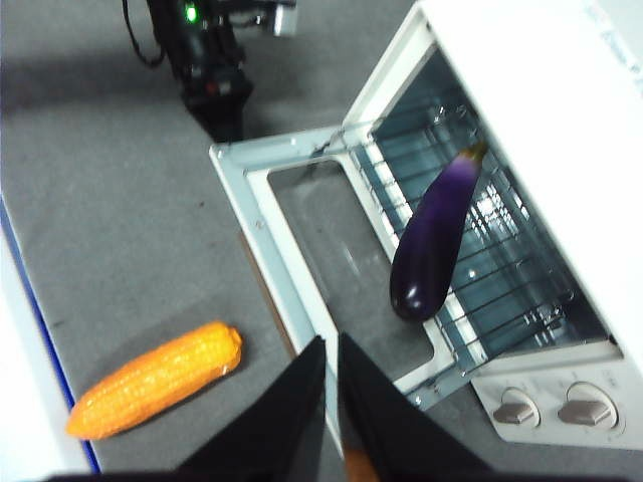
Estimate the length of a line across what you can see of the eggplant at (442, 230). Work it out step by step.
Physical size ≈ 4.8 cm
Opposite edges: (408, 221), (462, 236)
Size in pixels = √((462 - 408)² + (236 - 221)²) = 56 px
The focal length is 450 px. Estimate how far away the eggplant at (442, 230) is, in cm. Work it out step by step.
Depth = focal length × physical size / size in pixels = 450 × 4.8 / 56 = 38.6 cm
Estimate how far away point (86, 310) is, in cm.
37.8
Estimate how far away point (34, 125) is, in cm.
41.9
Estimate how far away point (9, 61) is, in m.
0.432
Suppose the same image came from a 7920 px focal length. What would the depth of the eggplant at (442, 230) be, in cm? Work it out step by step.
Depth = focal length × physical size / size in pixels = 7920 × 4.8 / 56 = 678.9 cm
